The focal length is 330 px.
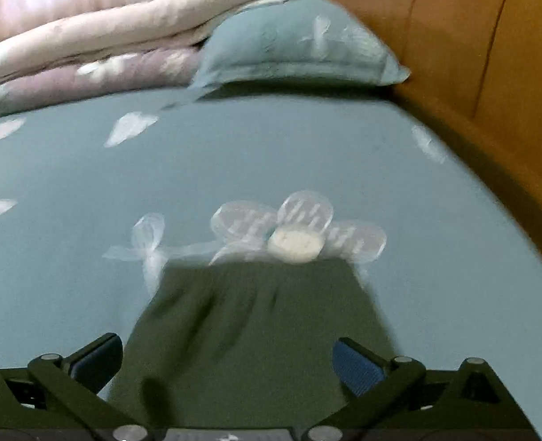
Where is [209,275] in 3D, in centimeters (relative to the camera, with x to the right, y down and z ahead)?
(-3.4, 3.0, 18.0)

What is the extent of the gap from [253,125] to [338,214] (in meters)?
0.179

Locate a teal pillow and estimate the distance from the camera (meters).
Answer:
(298, 45), 0.523 meters

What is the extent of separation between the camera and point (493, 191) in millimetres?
316

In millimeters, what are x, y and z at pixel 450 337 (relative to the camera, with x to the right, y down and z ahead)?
(108, 64, 166)

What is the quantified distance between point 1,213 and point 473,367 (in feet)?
1.152

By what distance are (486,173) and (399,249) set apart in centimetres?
23.4

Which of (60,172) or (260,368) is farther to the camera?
(60,172)

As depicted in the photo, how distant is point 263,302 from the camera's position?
16.7cm

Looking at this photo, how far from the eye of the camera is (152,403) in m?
0.118

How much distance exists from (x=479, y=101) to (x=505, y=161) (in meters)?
0.114

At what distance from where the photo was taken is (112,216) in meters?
0.234

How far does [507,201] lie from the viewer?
299mm

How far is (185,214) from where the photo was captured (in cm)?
24.0

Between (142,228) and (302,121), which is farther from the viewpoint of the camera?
(302,121)

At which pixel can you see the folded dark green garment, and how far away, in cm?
(254, 339), 14.7 cm

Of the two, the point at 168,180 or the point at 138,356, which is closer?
the point at 138,356

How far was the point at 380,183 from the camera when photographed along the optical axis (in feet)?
0.958

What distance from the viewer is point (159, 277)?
18.8 centimetres
